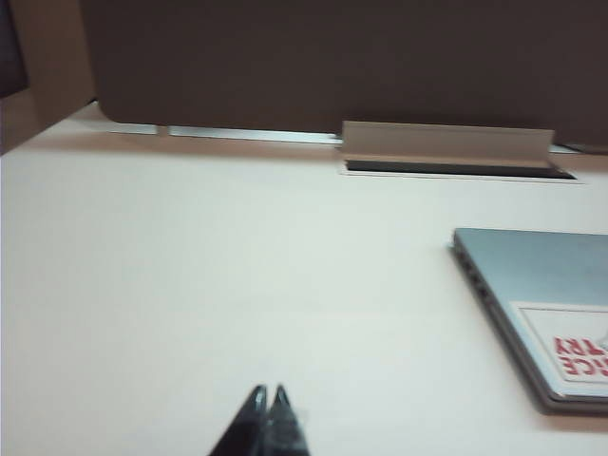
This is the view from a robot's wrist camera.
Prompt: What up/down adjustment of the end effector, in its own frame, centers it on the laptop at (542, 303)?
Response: Down 15.1 centimetres.

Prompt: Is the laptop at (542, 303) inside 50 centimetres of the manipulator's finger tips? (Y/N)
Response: Y.

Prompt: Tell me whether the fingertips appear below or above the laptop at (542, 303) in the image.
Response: Below.

